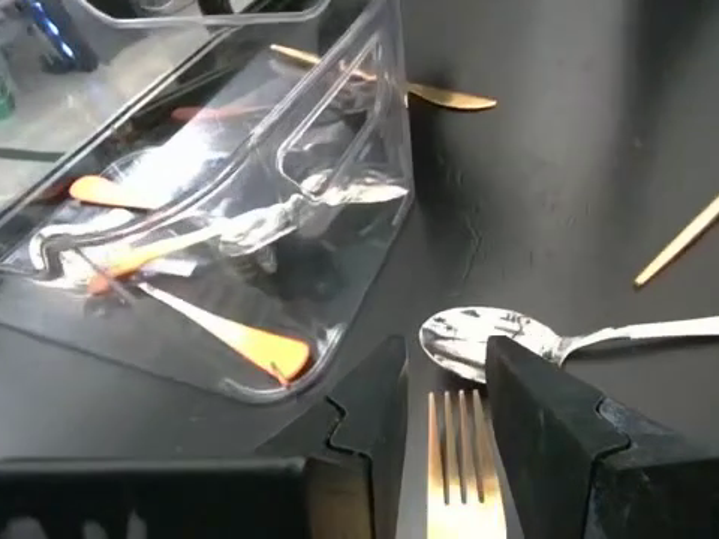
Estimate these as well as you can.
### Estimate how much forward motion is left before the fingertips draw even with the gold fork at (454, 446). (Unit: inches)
1.5

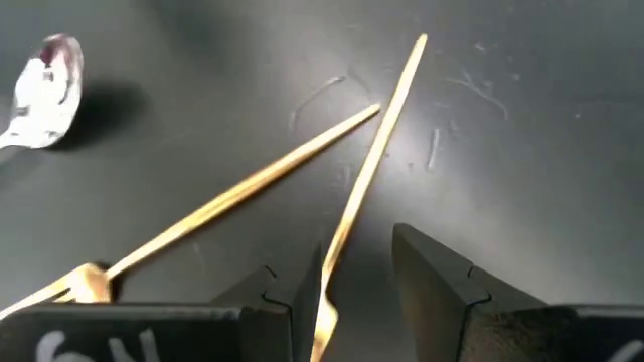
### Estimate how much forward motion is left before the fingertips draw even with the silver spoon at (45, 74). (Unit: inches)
3.3

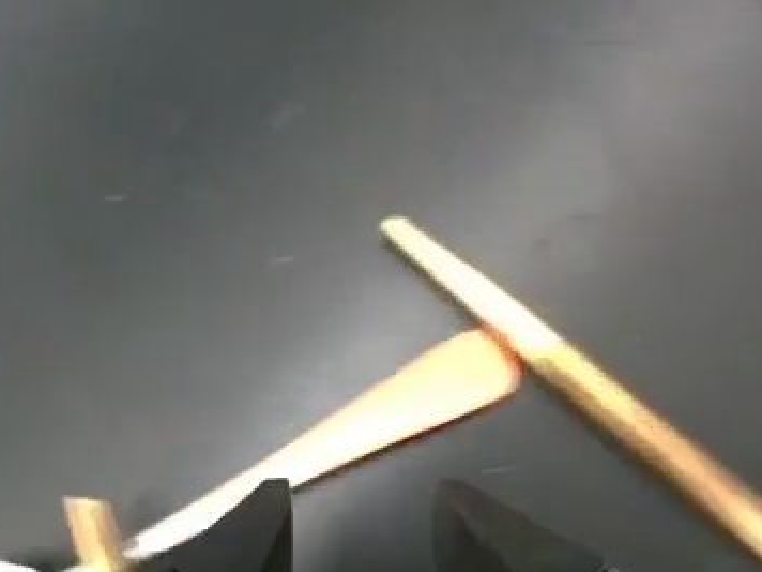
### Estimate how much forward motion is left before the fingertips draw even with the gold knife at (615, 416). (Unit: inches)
1.6

